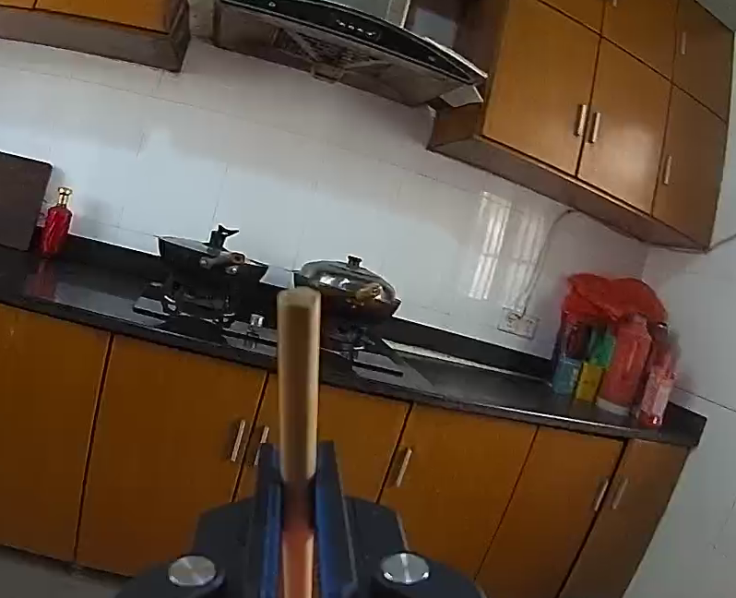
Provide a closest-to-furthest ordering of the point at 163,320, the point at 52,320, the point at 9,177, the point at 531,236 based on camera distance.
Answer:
the point at 52,320 < the point at 163,320 < the point at 9,177 < the point at 531,236

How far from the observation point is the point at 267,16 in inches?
54.12

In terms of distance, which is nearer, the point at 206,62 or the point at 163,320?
the point at 163,320

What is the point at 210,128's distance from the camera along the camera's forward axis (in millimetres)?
1778

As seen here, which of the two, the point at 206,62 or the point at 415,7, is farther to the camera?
the point at 415,7

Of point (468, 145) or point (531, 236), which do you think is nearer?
point (468, 145)

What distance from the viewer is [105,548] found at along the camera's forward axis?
1.294 meters

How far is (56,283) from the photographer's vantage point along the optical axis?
4.405 ft

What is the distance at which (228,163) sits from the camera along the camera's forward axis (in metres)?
1.810

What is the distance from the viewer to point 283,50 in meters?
1.664

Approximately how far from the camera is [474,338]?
2.150m

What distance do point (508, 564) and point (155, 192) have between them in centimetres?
167.8

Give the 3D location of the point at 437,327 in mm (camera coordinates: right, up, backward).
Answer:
(260, -103, -2099)

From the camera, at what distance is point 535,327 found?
2.230m

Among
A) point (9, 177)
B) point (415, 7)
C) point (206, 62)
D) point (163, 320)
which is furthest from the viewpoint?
point (415, 7)

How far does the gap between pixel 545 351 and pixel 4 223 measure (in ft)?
6.814

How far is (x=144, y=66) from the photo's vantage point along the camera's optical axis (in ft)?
5.539

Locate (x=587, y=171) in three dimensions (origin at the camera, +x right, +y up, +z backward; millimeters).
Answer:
(742, 427, -1775)

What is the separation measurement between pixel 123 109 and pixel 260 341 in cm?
95.8

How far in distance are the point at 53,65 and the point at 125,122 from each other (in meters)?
0.348

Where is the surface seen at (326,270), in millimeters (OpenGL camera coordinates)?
(-116, 80, -1613)

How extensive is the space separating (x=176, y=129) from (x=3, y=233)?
2.200 ft

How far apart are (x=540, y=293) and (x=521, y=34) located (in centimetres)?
101.4
